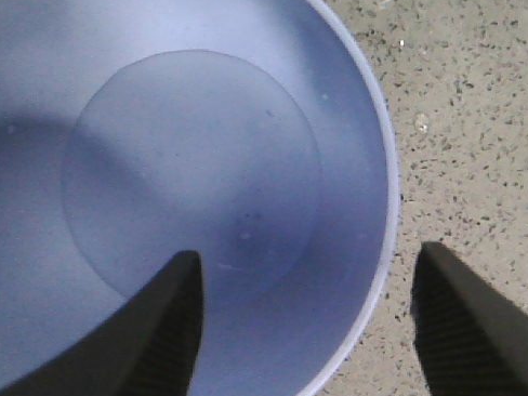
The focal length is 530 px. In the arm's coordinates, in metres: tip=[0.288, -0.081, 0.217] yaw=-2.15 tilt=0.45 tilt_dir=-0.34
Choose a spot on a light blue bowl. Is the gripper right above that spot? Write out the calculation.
Light blue bowl: at (167, 97)
Where the gripper would land: (333, 251)
Error right in the image ≈ -0.066 m
Error up in the image ≈ 0.059 m
Image right, in the arm's axes = (cos(yaw), sin(yaw)) = (cos(-2.15), sin(-2.15)) = (-0.547, -0.837)
Image up, in the arm's axes = (-sin(yaw), cos(yaw)) = (0.837, -0.547)
Move = error right * image right + error up * image up = -0.066 * (-0.547, -0.837) + 0.059 * (0.837, -0.547) = (0.085, 0.023) m
Target = tip + move = (0.288, -0.081) + (0.085, 0.023) = (0.373, -0.058) m
Distance to move = sqrt(0.085^2 + 0.023^2) = 0.088 m
Lined up (within 0.02 m)? 0.088 >= 0.02, so no
